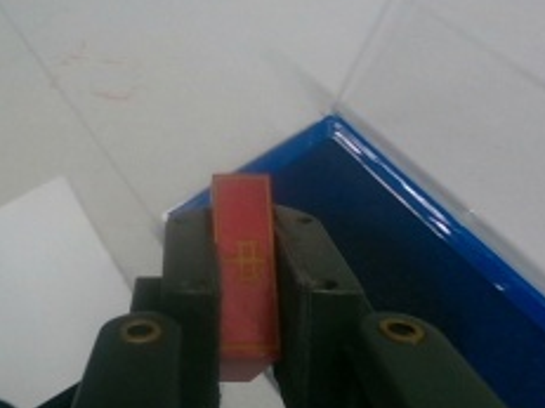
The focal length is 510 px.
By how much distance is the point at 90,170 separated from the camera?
22.0 centimetres

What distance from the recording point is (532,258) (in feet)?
0.678

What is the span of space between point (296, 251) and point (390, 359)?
2.7 centimetres

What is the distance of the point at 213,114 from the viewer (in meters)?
0.240

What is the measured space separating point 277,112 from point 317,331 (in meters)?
0.177

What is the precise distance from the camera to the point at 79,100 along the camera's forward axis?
0.243m

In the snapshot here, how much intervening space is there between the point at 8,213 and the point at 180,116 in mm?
89

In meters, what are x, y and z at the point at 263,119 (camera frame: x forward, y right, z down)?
(0.240, -0.005, -0.039)

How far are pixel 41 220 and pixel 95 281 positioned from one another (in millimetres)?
40

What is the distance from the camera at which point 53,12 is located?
27.6cm

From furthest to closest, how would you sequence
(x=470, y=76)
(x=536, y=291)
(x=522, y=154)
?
1. (x=470, y=76)
2. (x=522, y=154)
3. (x=536, y=291)

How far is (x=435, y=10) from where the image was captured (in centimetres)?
28.0

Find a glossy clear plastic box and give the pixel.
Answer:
(508, 116)

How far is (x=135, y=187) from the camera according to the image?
0.710ft

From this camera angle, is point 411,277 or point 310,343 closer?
point 310,343

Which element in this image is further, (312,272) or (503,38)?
(503,38)

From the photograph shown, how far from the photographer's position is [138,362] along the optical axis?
6.2 centimetres

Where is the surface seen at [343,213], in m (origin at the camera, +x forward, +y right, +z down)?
(0.196, 0.025, 0.004)
